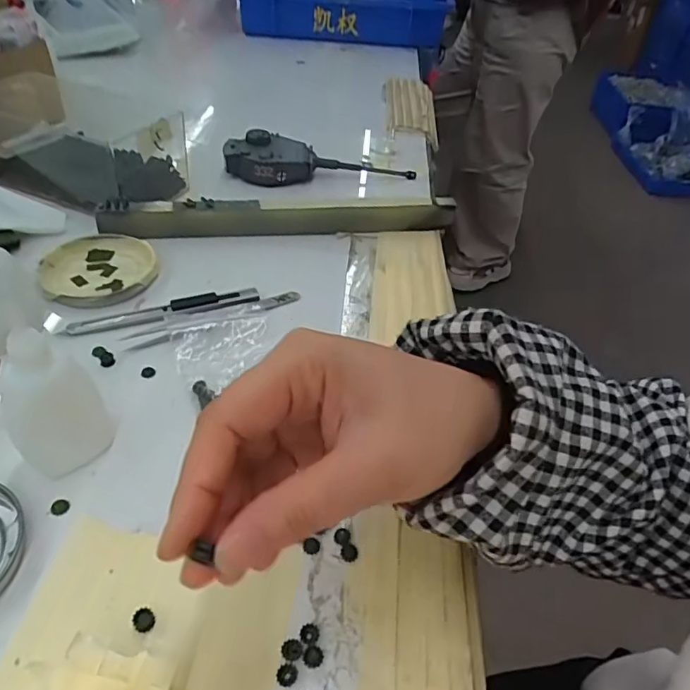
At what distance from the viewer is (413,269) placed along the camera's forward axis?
1.433ft

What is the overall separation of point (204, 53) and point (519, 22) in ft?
2.261

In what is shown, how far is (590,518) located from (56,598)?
24.5 cm

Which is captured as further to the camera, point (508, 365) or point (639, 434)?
point (639, 434)

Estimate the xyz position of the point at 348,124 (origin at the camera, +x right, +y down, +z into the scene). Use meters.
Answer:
(0.008, -0.452, 1.124)

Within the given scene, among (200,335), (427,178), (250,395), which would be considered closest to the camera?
(250,395)

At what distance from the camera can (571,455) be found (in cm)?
23.3

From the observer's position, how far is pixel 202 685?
22.0cm

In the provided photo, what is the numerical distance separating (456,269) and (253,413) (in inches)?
66.23

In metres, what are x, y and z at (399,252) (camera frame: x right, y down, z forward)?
(0.046, -0.077, 0.456)

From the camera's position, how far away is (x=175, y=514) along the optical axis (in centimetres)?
17.0

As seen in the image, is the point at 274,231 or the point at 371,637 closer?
the point at 371,637

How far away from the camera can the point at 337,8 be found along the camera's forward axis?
92.9cm

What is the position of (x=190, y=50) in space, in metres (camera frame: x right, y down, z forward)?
(-0.287, -0.549, 1.021)

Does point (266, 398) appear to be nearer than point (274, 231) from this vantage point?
Yes

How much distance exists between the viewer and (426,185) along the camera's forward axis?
1.878ft

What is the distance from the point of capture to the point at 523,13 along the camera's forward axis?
1177 mm

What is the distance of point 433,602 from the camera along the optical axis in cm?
25.0

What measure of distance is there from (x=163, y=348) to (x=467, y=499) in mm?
226

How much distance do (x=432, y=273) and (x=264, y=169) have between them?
0.201 m

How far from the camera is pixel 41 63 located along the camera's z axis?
554 mm

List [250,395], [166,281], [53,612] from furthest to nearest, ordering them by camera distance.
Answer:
[166,281] → [53,612] → [250,395]

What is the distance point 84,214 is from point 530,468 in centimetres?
42.0
